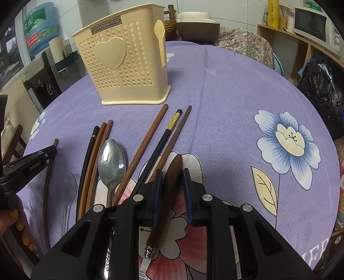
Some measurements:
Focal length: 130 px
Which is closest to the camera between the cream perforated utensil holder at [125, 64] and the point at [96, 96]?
The cream perforated utensil holder at [125, 64].
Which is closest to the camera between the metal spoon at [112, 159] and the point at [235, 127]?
The metal spoon at [112, 159].
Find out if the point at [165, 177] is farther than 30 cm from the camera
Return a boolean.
False
